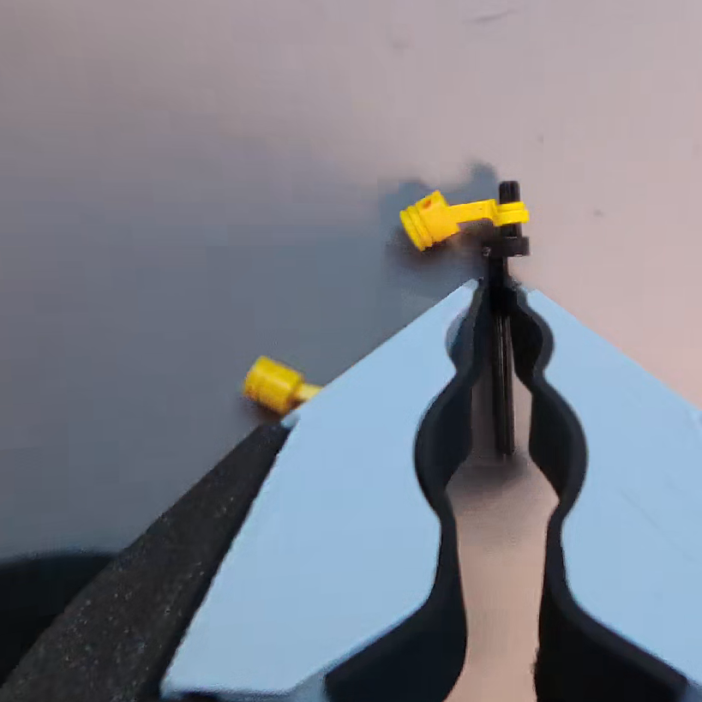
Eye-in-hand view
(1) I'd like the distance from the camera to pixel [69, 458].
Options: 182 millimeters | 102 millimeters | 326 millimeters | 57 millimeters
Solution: 182 millimeters
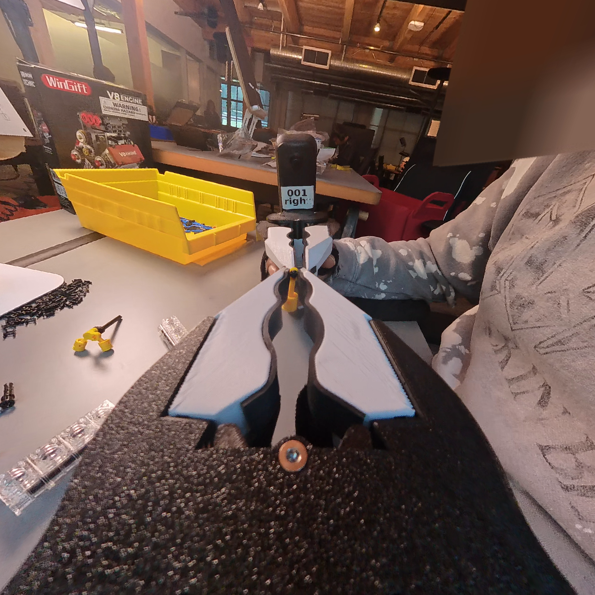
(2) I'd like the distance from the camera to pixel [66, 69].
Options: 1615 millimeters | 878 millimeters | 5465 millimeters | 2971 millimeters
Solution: 2971 millimeters
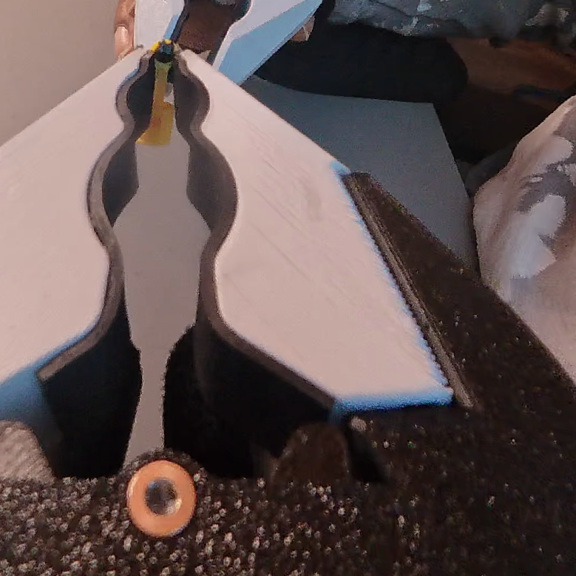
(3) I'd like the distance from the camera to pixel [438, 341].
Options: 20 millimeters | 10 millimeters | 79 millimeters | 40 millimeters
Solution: 79 millimeters
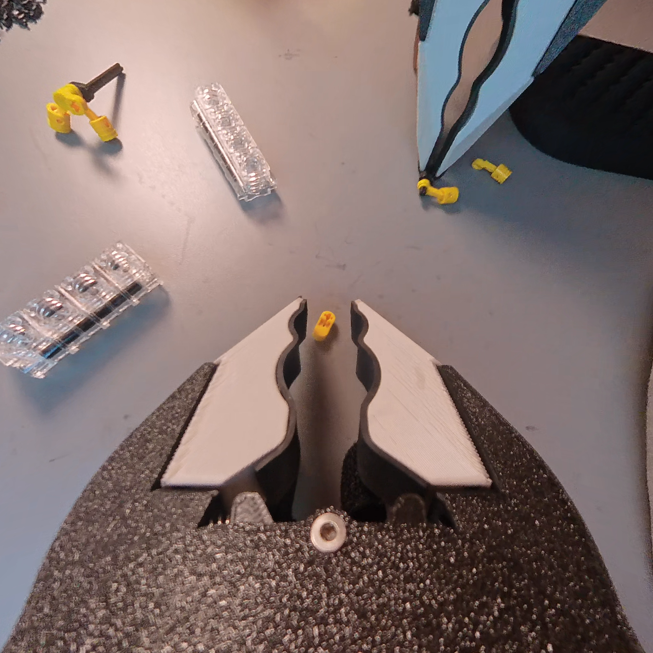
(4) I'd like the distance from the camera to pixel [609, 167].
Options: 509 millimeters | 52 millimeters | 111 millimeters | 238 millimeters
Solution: 238 millimeters
